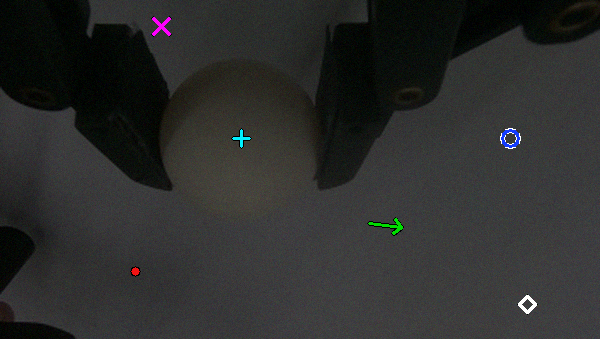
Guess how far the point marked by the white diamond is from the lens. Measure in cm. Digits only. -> 17.6
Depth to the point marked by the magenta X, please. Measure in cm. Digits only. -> 14.2
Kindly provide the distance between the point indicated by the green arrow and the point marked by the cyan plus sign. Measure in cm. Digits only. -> 11.7
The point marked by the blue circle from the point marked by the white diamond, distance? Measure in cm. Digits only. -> 8.8
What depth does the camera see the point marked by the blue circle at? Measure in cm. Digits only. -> 13.9
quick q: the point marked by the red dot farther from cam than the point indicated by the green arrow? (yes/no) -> Yes.
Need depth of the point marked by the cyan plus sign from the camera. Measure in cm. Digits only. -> 7.0
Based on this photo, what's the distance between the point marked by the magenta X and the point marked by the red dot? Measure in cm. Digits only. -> 15.0
